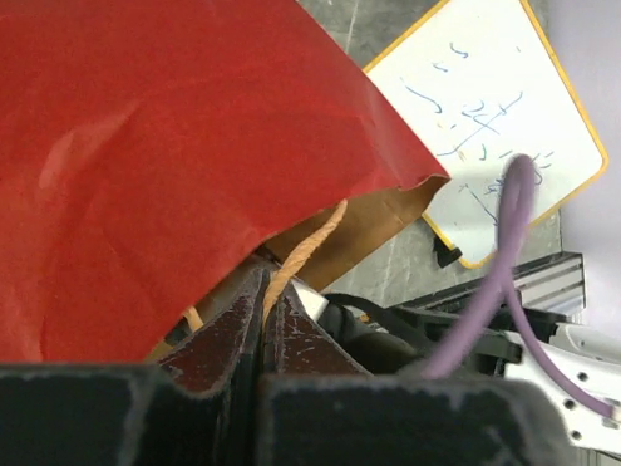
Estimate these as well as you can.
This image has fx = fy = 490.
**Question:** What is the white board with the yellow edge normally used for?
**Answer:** Writing or drawing with markers

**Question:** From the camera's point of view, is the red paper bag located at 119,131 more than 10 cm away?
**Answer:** Yes

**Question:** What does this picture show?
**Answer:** A gripper is at a red paper bag with a twisted tan handle, with a marked whiteboard, a purple loop and some equipment on the right.

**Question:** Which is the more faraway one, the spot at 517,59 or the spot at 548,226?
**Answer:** The spot at 548,226

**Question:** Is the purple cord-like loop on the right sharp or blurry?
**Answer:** Somewhat blurry

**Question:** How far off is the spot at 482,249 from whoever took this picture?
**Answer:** 61.9 cm

